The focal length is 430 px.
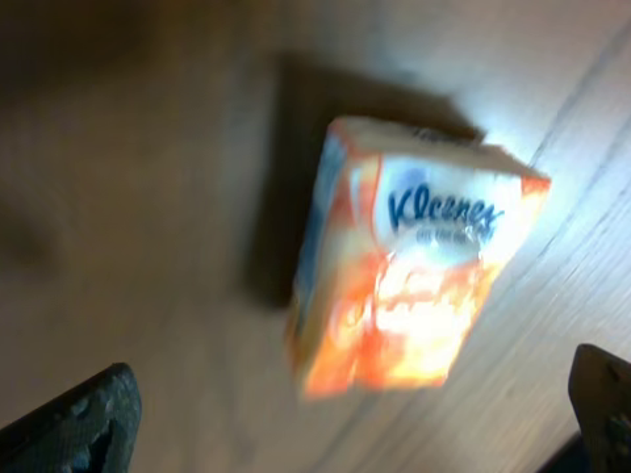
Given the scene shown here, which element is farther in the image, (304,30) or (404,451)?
(404,451)

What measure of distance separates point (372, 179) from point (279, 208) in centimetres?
3.9

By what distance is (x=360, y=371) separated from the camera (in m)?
0.115

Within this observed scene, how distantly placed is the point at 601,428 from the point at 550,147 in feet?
0.276

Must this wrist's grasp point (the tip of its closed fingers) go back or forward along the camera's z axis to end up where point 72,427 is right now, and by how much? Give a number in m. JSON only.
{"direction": "back", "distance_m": 0.021}

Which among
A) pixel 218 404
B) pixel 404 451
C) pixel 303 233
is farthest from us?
pixel 404 451

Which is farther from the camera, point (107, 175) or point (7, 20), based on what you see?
point (107, 175)

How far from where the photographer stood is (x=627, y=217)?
15.4 centimetres

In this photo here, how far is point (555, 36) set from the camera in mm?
109

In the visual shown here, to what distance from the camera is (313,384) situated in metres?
0.116

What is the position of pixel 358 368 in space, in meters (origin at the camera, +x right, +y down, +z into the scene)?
(0.012, 0.036, 0.115)

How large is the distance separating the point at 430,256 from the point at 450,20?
59 millimetres

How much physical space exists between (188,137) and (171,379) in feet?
0.293

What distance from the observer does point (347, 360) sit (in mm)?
112

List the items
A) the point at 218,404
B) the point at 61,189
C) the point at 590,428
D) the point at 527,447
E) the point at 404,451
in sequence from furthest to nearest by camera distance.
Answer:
the point at 527,447
the point at 404,451
the point at 218,404
the point at 61,189
the point at 590,428

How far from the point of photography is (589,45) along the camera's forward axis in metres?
0.112

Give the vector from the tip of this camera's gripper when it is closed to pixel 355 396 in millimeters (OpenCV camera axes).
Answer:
(11, 34, 86)

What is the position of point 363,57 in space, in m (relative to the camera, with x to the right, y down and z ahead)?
(0.012, -0.044, 0.103)

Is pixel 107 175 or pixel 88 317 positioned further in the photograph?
pixel 88 317

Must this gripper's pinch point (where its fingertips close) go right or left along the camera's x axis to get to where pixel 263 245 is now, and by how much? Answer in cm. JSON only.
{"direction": "left", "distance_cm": 2.1}

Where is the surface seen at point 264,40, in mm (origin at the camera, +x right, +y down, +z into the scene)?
(-11, -45, 97)

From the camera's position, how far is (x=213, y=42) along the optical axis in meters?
0.096

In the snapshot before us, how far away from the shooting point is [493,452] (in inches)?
9.43

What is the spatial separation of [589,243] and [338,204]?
118 millimetres

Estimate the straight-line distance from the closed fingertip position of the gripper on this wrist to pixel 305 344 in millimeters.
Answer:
22

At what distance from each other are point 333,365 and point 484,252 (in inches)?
1.91

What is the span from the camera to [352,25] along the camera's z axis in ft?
0.325
